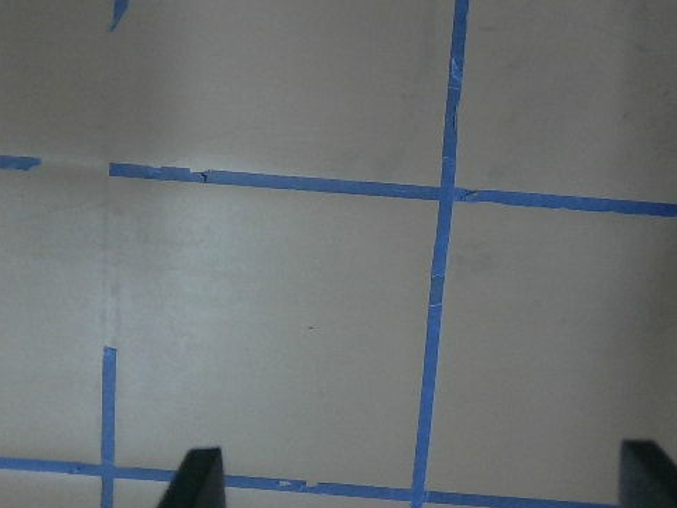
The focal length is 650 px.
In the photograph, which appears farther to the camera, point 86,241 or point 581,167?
point 86,241

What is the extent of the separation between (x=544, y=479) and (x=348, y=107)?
323 millimetres

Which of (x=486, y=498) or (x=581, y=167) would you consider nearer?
(x=581, y=167)

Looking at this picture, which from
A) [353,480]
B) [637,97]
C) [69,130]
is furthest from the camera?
[353,480]

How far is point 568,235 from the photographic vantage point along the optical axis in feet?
1.551

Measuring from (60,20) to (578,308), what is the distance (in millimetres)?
434

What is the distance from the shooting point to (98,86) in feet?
1.570

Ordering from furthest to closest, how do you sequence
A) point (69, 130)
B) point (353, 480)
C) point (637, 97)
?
point (353, 480) > point (69, 130) > point (637, 97)

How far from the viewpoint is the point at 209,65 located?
47.0 centimetres

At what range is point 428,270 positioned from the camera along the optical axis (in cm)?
48.5

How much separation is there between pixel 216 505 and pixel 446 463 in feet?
1.312

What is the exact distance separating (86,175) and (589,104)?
372 mm

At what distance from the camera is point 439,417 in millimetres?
504

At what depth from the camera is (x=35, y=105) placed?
484 millimetres

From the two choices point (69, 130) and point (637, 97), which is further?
point (69, 130)

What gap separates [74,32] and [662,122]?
1.407 feet

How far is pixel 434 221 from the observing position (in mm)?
478

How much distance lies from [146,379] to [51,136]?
0.645 feet

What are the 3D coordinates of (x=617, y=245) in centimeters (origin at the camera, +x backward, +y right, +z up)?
(-47.2, 20.6, 0.6)

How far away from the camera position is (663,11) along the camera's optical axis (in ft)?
1.446

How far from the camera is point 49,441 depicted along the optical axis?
0.529 m

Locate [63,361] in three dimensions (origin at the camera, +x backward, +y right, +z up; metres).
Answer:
(-0.517, -0.212, -0.083)

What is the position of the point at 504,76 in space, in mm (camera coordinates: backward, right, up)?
(-456, 119, 127)
